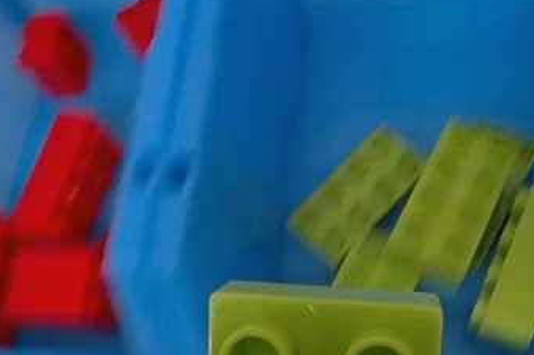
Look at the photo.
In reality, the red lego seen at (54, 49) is 3.6 centimetres wide.
